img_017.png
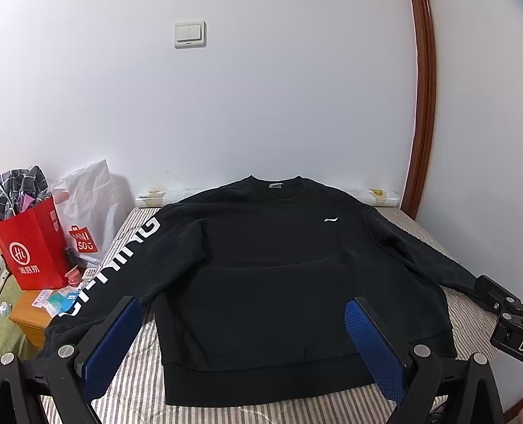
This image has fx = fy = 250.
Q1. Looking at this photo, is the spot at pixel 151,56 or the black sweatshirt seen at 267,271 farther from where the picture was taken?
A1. It's the spot at pixel 151,56.

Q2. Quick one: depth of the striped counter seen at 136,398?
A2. 0.212m.

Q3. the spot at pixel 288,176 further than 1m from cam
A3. No

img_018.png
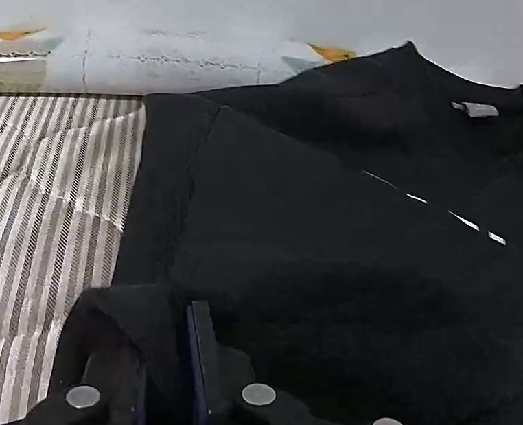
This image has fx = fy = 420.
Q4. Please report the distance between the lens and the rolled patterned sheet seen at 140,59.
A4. Estimated at 0.283m.

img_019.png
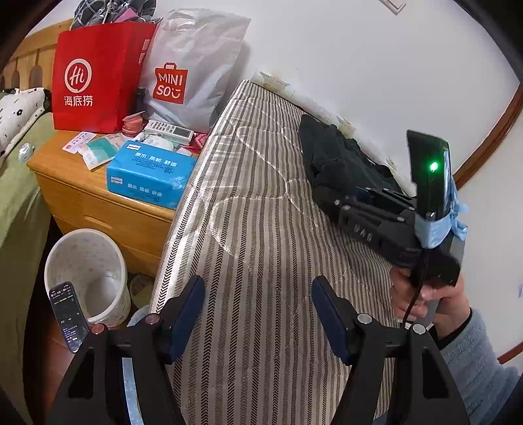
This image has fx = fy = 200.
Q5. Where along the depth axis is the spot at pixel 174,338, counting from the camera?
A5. I'd estimate 0.067m.

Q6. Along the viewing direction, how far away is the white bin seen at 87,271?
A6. 0.424m, roughly.

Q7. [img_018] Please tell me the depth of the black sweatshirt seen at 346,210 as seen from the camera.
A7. That's 0.217m.

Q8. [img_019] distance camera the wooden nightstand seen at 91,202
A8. Approximately 0.306m.

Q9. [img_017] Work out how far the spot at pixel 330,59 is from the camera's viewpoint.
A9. About 0.631m.

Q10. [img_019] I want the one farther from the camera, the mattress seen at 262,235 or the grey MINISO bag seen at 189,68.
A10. Farther: the grey MINISO bag

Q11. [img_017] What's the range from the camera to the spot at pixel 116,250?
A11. About 0.499m from the camera.

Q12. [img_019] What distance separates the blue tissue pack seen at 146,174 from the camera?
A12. 0.287m or so.

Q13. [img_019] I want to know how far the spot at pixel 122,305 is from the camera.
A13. About 0.407m.

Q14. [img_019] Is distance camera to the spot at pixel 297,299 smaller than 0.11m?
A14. No

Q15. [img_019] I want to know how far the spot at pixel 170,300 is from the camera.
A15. The spot at pixel 170,300 sits about 0.086m away.

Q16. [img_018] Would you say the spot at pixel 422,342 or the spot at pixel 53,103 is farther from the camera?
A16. The spot at pixel 53,103 lies farther out.

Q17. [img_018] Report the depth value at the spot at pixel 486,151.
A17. I'd estimate 0.319m.

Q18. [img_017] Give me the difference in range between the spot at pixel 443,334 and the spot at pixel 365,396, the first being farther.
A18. by 0.059m

